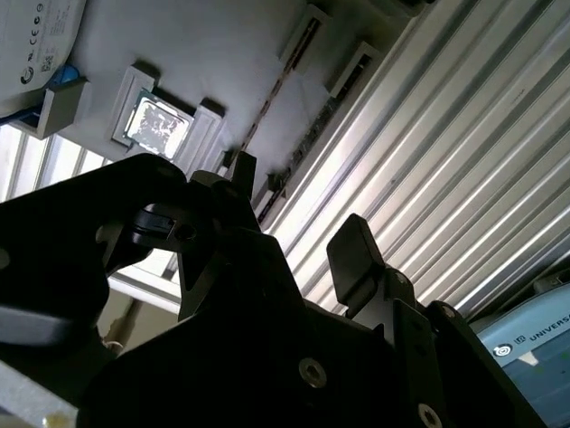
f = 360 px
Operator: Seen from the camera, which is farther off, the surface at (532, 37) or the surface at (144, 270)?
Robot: the surface at (144, 270)
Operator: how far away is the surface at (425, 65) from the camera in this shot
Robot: 0.234 m
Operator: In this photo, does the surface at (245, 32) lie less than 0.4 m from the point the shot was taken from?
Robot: yes
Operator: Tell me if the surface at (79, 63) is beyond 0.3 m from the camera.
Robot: no
